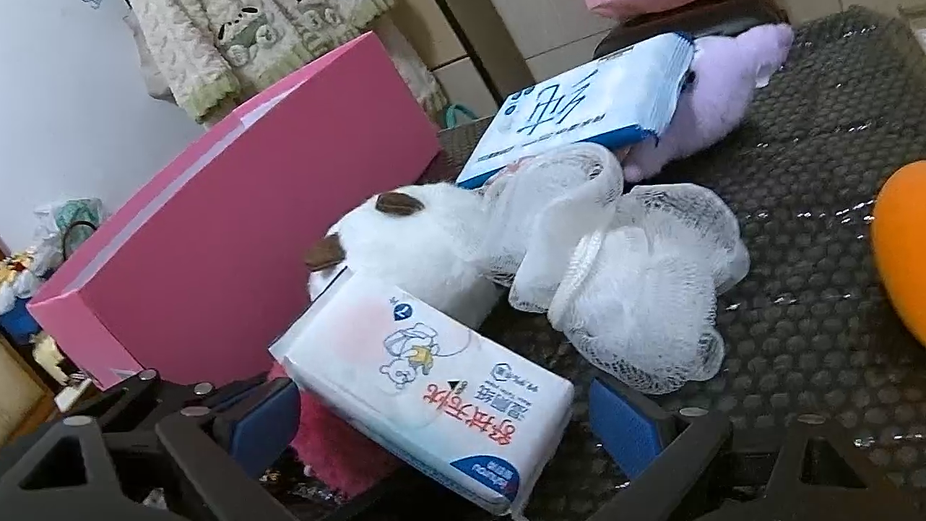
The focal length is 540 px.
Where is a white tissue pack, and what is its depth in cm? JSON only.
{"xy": [436, 392], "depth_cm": 14.8}
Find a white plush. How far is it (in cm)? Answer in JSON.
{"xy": [414, 233], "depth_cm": 19.4}
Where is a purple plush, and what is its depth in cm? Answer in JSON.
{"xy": [725, 88], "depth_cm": 21.0}
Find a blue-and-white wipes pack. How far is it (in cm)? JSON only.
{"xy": [586, 102], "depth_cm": 23.5}
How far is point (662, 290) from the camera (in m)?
0.138
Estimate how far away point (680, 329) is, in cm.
13.6
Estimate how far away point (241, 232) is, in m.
0.279
